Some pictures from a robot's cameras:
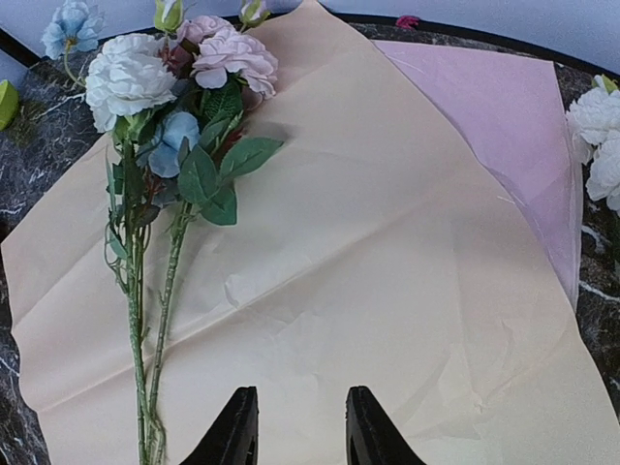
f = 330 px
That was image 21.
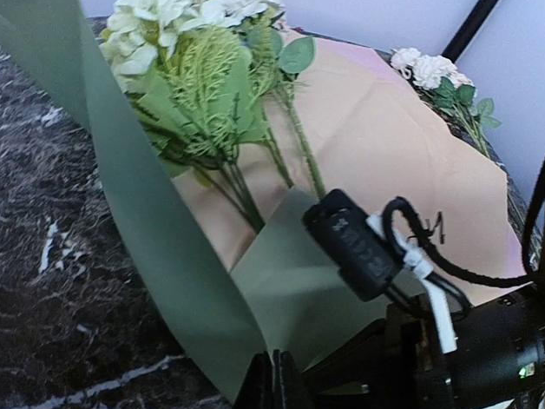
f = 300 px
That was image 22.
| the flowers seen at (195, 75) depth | 0.200m |
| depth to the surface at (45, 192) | 0.191m |
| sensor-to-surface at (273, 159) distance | 0.268m |
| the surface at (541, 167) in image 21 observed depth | 0.206m |
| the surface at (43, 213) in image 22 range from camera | 0.182m |
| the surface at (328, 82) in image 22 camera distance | 0.375m |
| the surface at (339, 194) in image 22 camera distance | 0.136m |
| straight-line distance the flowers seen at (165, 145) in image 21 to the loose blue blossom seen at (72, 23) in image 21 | 0.156m |
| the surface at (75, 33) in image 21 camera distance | 0.213m |
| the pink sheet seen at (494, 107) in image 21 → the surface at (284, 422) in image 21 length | 0.295m |
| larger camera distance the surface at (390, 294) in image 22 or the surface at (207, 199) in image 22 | the surface at (207, 199) in image 22 |
